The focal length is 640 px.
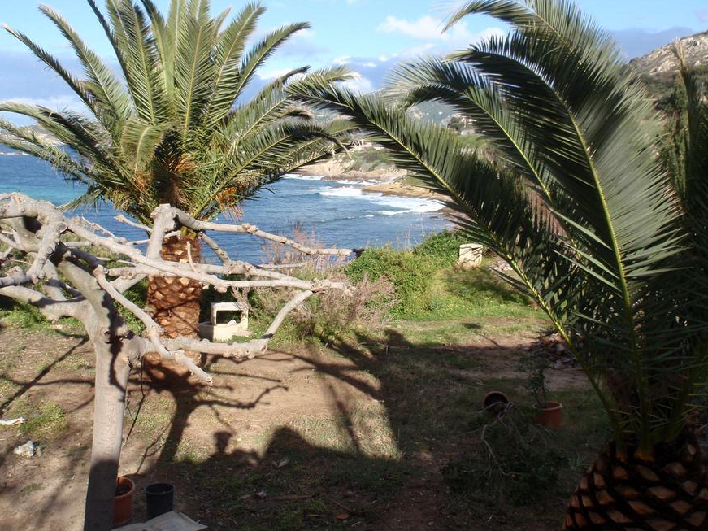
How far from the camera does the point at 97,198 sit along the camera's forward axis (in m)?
9.17

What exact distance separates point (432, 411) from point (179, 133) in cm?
467

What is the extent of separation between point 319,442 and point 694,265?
474 centimetres

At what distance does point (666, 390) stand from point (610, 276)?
770 mm

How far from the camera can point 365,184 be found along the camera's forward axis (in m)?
79.1

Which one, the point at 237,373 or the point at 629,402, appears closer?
the point at 629,402

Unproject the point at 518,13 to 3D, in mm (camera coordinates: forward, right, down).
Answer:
(3675, 933, -1432)

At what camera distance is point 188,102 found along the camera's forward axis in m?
7.93

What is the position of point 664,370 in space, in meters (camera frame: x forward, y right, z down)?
(3.59, 1.73, 0.58)

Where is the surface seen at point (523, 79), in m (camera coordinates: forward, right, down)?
(3.54, 0.93, -1.02)

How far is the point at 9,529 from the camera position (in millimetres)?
5254

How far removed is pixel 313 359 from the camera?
10554 mm

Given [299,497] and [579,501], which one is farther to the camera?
[299,497]

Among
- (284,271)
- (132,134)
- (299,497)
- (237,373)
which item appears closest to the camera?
(299,497)

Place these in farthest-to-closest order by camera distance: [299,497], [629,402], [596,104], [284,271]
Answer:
1. [284,271]
2. [299,497]
3. [629,402]
4. [596,104]

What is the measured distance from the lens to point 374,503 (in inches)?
228

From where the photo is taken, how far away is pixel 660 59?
65.1 feet

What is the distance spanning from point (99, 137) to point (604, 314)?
22.9ft

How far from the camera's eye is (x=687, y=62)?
4603 millimetres

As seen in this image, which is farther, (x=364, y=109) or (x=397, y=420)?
(x=397, y=420)

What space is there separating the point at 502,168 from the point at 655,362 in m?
1.60

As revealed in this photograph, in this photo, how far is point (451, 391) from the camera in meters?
8.79

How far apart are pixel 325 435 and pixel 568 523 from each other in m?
3.69
